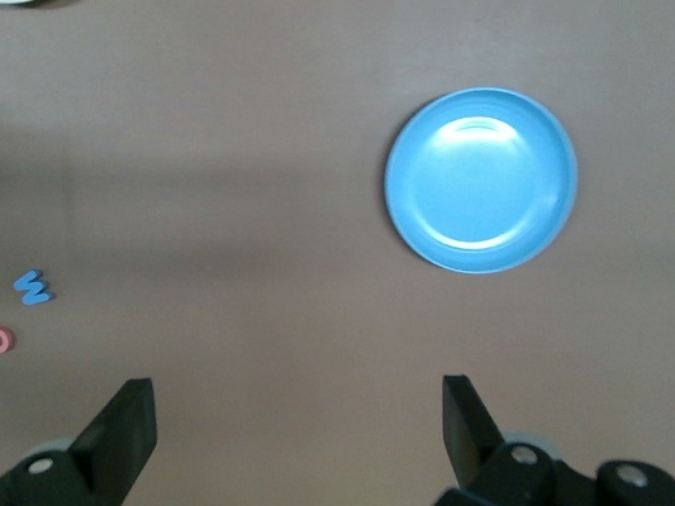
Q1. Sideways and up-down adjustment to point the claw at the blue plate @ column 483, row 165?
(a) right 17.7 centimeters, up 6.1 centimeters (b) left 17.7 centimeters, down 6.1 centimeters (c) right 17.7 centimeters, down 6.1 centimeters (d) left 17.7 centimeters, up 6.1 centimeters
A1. a

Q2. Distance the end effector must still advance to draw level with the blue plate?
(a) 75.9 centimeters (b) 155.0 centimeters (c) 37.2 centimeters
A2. c

